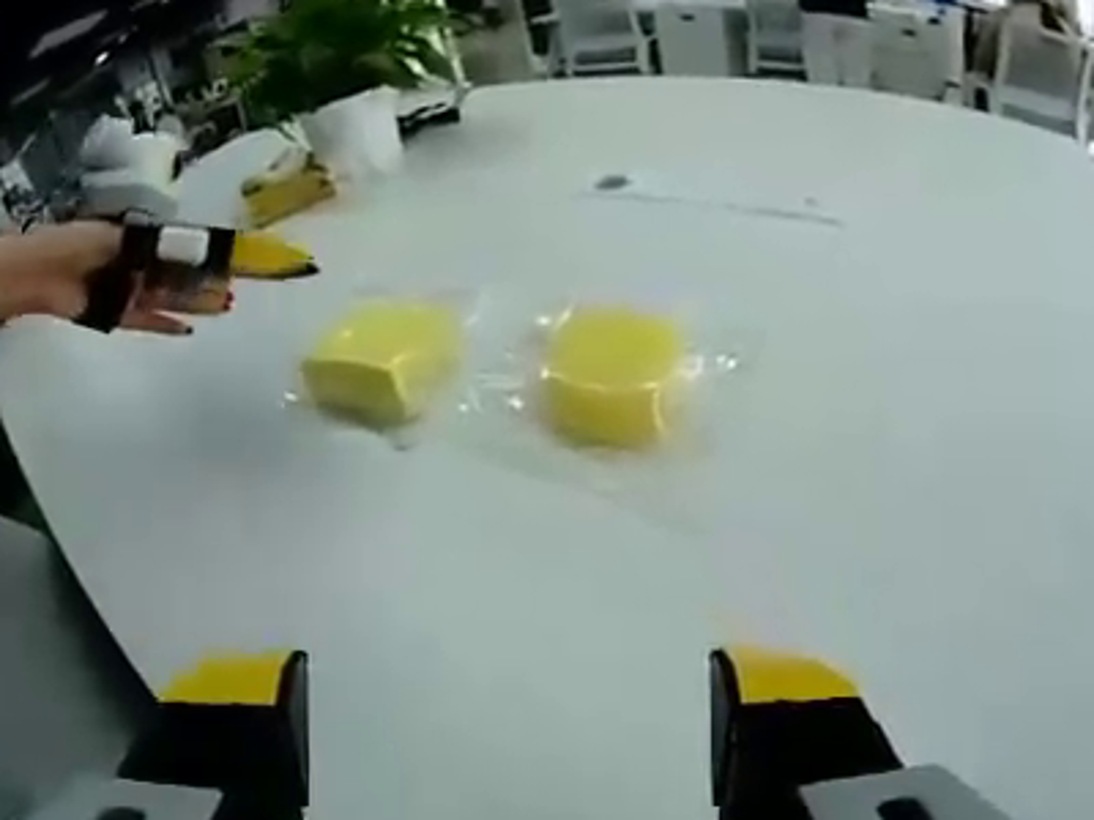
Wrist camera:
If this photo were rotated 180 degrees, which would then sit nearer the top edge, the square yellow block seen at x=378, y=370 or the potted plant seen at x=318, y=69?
The square yellow block

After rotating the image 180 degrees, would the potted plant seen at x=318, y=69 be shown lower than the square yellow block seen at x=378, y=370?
Yes

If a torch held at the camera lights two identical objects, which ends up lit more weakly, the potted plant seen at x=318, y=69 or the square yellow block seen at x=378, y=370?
The potted plant

